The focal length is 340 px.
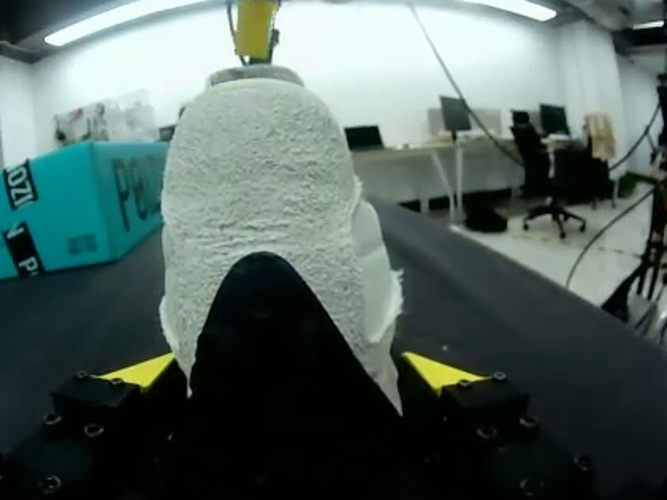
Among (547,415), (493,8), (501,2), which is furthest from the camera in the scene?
(493,8)

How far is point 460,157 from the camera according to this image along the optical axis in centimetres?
297.2

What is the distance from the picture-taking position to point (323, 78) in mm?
2918

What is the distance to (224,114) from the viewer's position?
0.189 ft

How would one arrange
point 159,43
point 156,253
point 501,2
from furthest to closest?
point 501,2 > point 159,43 > point 156,253

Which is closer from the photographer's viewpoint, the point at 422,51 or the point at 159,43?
the point at 159,43

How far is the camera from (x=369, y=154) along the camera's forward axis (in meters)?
2.696

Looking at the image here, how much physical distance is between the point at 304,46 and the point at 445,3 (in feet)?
5.988

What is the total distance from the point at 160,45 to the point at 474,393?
3.636m

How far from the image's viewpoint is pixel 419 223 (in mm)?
389

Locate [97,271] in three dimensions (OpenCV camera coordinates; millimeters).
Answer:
(-280, 29, 328)

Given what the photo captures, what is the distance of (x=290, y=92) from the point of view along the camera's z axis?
6.1 centimetres

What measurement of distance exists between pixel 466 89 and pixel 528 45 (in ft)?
4.574

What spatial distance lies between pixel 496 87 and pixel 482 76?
0.775 ft

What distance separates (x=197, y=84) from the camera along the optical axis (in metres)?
2.712

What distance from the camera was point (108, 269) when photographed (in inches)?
13.05

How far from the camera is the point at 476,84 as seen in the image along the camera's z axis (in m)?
3.239

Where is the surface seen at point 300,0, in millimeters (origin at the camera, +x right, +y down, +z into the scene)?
(-255, -2494, 2667)

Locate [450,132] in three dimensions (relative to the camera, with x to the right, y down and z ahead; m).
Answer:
(1.159, -1.116, 2.964)

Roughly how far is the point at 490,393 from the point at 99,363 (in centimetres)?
20.1

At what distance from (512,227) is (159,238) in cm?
300.8

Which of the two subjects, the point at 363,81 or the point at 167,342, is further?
the point at 363,81

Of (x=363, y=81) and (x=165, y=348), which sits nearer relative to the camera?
(x=165, y=348)
